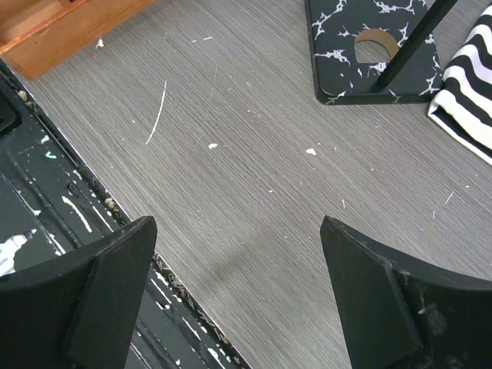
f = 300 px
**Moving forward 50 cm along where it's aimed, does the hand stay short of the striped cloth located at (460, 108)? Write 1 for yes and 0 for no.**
0

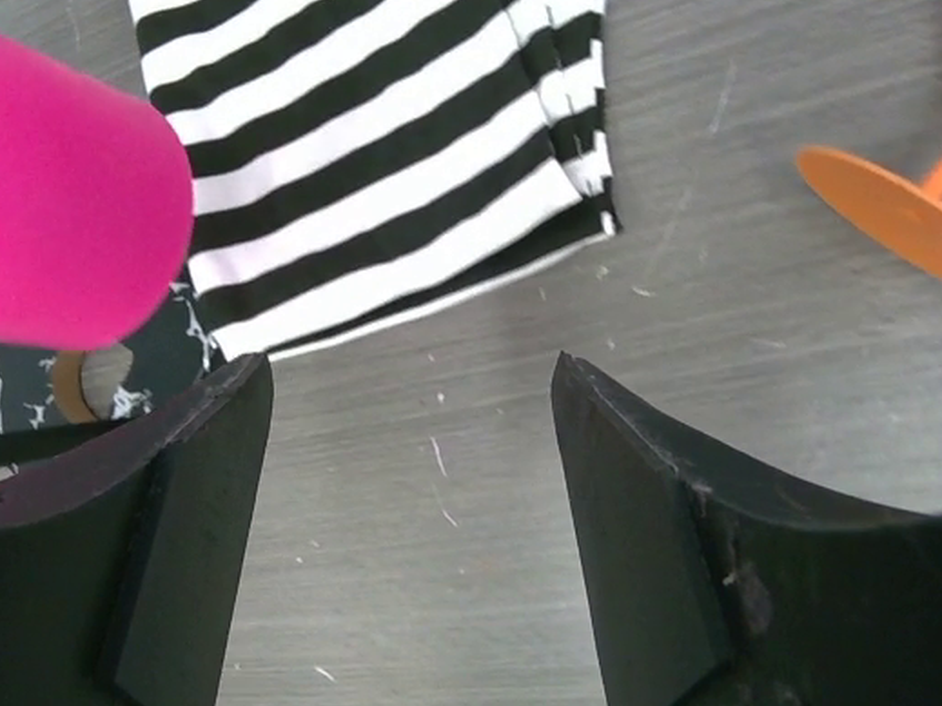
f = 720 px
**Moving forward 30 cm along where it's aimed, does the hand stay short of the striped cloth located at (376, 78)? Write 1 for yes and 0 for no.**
0

